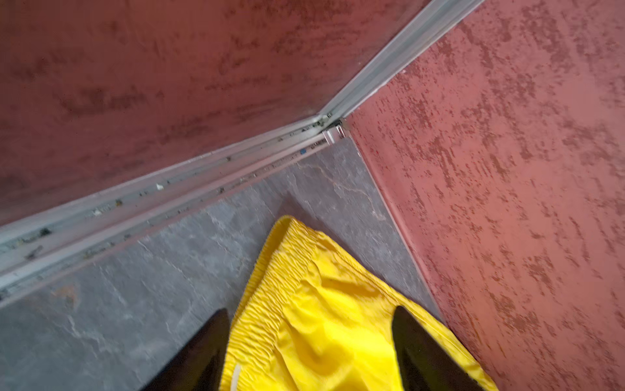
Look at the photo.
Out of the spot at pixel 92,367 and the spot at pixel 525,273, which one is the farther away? spot at pixel 525,273
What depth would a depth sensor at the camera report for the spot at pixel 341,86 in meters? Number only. 0.370
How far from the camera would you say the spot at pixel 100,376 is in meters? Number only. 0.177
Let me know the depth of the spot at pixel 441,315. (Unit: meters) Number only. 0.445
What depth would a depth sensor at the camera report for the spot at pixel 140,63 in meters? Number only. 0.125
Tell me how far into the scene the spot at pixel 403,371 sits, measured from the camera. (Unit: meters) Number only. 0.084
